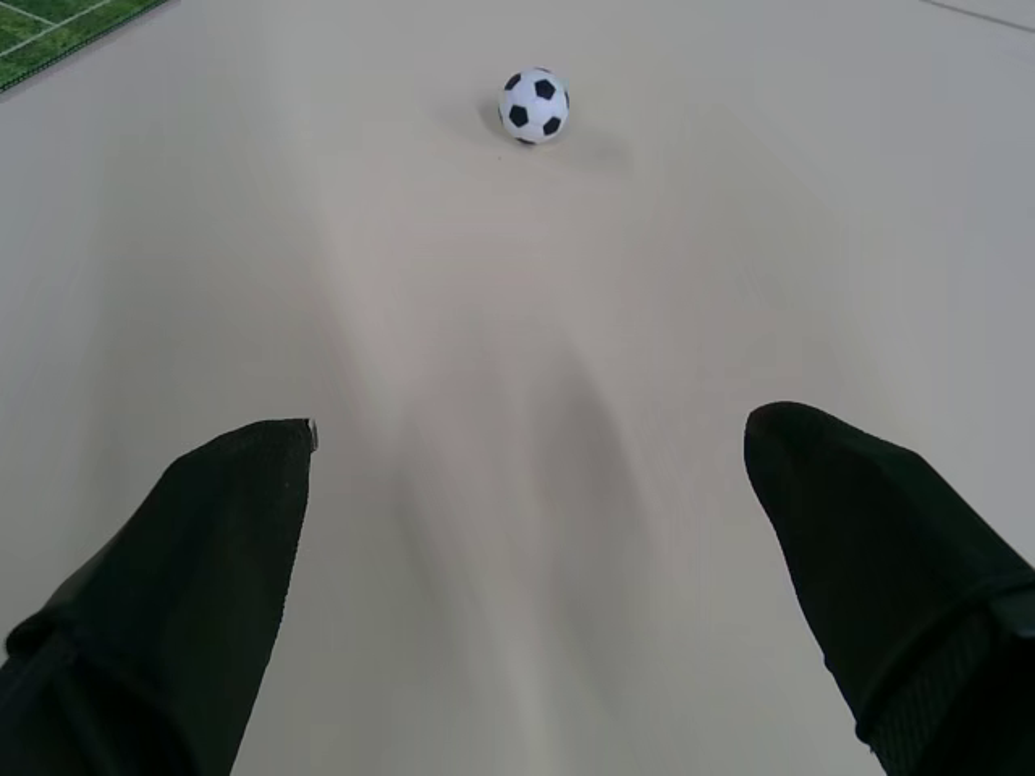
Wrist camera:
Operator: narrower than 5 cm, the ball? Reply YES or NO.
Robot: YES
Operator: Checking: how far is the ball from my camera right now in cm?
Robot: 19.3 cm
